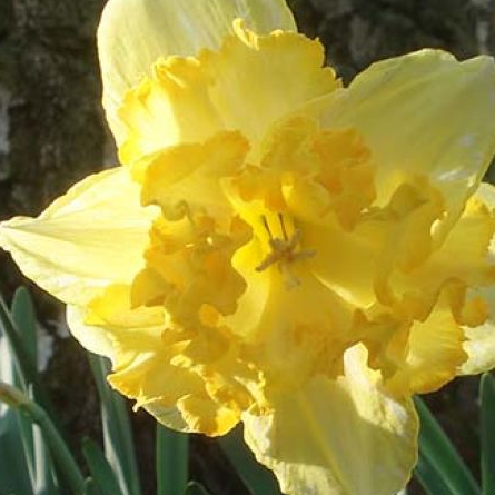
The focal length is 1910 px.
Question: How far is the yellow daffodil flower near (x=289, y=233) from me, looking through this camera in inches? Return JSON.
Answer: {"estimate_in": 12.2}

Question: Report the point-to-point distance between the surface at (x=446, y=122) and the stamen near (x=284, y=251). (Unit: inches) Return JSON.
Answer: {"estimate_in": 1.3}

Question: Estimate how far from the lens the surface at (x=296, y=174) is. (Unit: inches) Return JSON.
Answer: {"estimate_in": 11.7}

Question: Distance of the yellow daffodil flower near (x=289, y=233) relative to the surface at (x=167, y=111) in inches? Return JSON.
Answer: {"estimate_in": 1.1}

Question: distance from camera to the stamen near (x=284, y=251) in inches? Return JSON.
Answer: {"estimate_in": 12.0}

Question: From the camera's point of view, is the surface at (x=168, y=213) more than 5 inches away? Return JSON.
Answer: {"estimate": true}

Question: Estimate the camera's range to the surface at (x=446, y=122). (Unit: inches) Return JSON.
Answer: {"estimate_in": 12.0}

